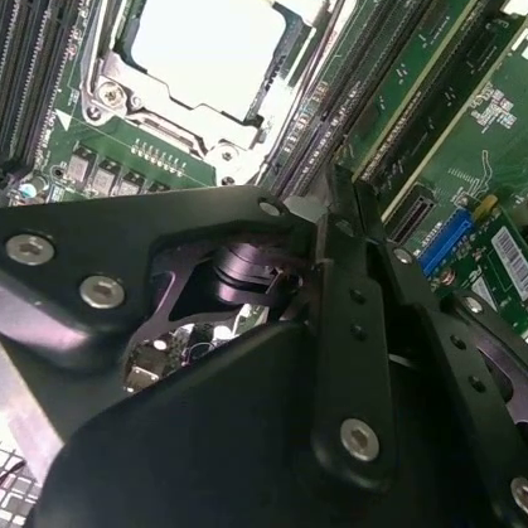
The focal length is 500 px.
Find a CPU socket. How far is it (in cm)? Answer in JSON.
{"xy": [218, 23], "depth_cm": 16.2}
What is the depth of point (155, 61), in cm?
17.0
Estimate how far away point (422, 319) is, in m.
0.102
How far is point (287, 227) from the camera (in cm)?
12.0
